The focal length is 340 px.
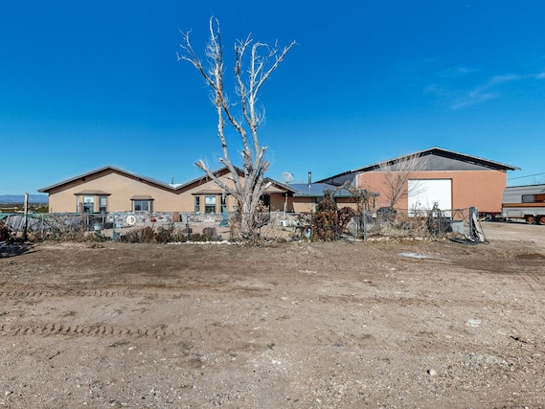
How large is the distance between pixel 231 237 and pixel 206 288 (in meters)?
7.09

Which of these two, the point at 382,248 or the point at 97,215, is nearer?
the point at 382,248

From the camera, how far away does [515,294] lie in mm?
6510

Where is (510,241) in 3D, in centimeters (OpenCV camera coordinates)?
(980, 154, 1436)

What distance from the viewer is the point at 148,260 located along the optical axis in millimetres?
10136

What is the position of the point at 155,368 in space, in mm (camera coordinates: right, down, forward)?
(-1217, 1707, 3561)

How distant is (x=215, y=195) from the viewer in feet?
92.9

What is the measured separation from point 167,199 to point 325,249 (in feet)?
63.6

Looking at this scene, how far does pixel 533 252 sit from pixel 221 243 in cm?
1090

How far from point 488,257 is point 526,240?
18.4 ft

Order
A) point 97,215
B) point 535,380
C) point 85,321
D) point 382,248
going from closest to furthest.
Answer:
point 535,380, point 85,321, point 382,248, point 97,215

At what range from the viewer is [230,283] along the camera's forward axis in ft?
24.0

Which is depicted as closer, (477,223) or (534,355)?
(534,355)

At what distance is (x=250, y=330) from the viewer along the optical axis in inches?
180

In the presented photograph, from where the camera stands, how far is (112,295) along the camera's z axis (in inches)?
246

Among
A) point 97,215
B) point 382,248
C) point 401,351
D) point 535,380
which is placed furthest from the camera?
point 97,215

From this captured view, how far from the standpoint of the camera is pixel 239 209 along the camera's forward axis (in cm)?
1513

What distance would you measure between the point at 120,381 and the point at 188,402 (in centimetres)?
80

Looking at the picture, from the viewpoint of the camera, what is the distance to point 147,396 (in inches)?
121

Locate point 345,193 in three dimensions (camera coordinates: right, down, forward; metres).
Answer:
(6.32, -0.99, 30.03)

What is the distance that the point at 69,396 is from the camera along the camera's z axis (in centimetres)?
304

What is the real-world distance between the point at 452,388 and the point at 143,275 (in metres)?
6.74

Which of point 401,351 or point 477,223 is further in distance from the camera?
point 477,223
